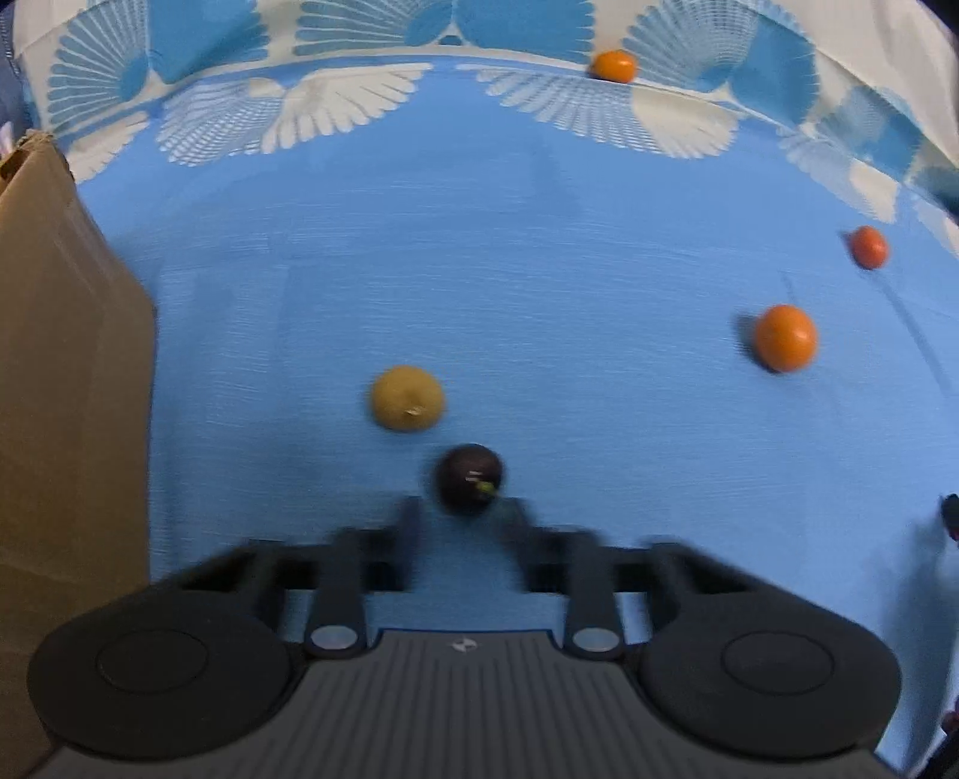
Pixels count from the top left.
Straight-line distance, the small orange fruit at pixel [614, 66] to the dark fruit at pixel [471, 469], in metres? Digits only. 0.384
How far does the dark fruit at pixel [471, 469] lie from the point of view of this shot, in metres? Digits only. 0.157
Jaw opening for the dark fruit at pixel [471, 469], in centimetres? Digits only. 2.4
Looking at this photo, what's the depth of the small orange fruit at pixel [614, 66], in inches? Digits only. 12.0
